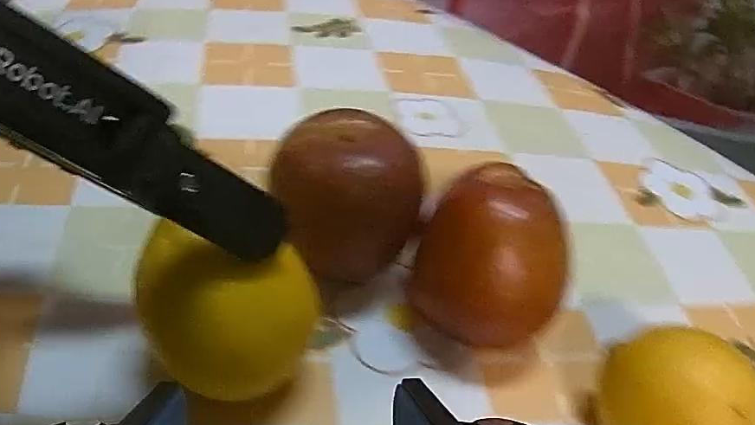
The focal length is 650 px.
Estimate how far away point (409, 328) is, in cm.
24.1
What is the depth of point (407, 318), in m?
0.245
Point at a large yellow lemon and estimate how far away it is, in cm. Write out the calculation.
Position in the image: (230, 326)
Edges: (135, 299), (312, 332)
Span in pixels = √((312 − 135)² + (332 − 299)²) = 180 px
Actual span ≈ 5.4 cm
Distance = focal length × actual span ÷ span in pixels = 650 × 5.4 ÷ 180 = 19.5 cm
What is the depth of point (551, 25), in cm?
84.7
